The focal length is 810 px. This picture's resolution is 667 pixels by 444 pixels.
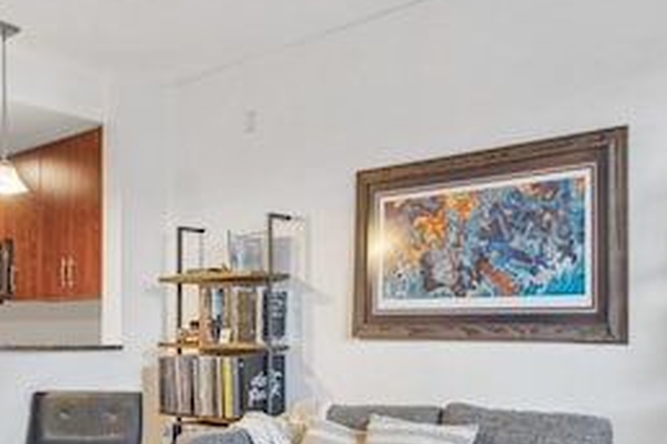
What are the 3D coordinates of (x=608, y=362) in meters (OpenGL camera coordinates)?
(1.03, -0.55, -3.11)

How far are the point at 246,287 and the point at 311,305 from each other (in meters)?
0.34

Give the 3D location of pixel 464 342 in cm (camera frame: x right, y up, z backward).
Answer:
(55, -53, -350)

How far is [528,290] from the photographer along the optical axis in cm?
336

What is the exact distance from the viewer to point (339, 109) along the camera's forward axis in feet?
13.4

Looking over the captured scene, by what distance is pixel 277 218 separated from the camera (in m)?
4.10

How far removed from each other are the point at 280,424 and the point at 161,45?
2116 mm

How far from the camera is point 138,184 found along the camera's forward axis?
469cm

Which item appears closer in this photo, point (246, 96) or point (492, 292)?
point (492, 292)

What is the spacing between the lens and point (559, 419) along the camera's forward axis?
9.73 ft

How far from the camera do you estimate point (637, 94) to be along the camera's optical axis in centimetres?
321

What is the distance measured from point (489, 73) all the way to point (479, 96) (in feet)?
0.33

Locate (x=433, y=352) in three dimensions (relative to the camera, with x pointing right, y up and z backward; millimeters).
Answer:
(434, -589, -3586)

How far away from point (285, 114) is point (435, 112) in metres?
0.90

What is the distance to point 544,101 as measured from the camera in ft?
11.3

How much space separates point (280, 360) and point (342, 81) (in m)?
1.41

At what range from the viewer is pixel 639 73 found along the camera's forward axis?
10.6 feet

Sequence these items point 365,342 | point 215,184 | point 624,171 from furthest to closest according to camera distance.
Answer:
point 215,184
point 365,342
point 624,171

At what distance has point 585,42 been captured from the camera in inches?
133

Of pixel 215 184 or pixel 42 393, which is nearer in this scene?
pixel 42 393

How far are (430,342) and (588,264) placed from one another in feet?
2.50

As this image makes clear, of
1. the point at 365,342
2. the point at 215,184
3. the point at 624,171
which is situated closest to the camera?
the point at 624,171

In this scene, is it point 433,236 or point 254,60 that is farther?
point 254,60
